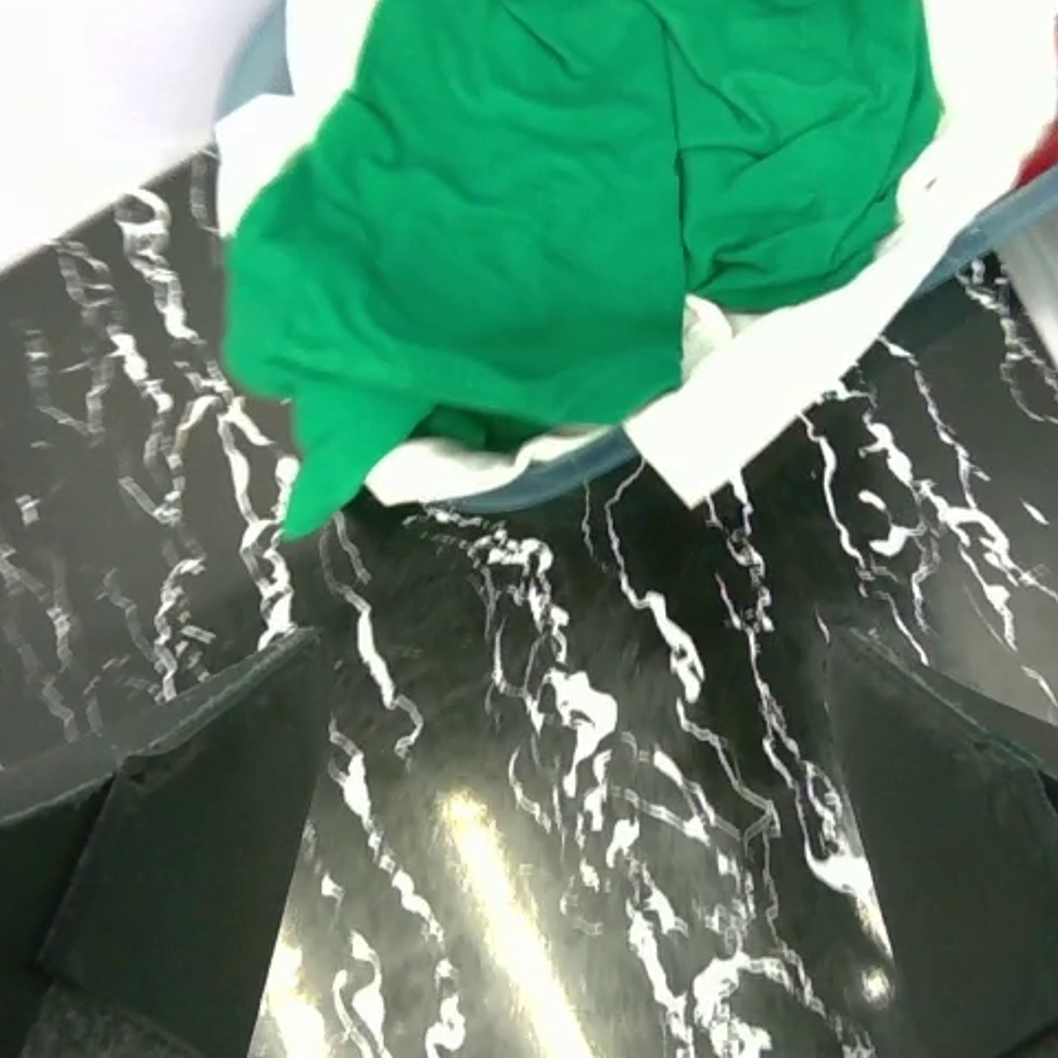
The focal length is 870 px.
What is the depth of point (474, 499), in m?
0.345
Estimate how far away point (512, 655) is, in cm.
42.1
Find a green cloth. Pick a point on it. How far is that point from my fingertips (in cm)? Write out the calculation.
Where the fingertips would meet: at (576, 651), depth ≈ 14.9 cm
Green cloth: at (472, 263), depth ≈ 35.2 cm
Forward = object depth − fingertip depth = 35.2 − 14.9 = 20.3 cm
Right of the fingertips ≈ -4.5 cm
Down from the fingertips ≈ -13.2 cm
Total distance = √(forward² + right² + down²) = √(20.3² + (-4.5)² + (-13.2)²) = 24.6 cm
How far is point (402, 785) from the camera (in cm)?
42.9
